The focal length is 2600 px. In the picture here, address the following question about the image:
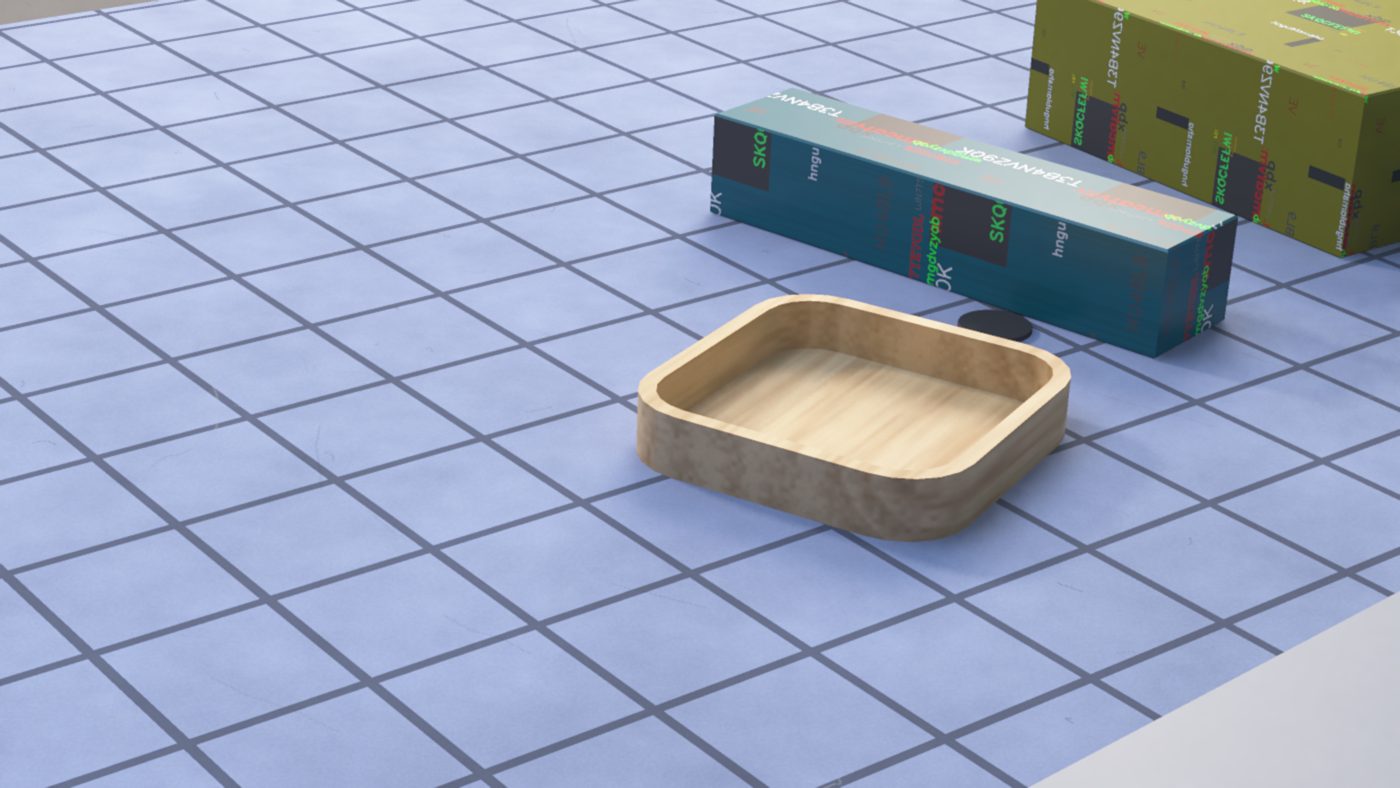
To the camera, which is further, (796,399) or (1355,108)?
(1355,108)

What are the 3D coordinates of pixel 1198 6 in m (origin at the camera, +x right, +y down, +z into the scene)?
(0.190, -0.148, 0.992)

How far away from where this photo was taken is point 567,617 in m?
0.67

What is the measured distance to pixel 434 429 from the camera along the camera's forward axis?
2.515 feet

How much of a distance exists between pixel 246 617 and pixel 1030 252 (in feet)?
1.02

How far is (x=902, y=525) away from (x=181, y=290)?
27.7 centimetres

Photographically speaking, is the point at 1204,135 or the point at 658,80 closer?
the point at 1204,135

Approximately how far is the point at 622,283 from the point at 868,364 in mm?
104

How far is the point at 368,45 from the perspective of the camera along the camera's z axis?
1.11 meters

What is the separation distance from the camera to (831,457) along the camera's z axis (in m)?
0.71

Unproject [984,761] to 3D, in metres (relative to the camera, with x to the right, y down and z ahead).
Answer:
(0.067, 0.087, 0.613)

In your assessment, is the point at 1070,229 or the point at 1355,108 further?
the point at 1355,108

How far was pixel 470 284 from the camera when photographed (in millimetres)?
870

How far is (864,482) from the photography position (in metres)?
0.71

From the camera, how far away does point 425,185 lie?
0.95 m

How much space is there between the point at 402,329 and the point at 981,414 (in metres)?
0.19

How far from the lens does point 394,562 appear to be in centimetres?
69.1
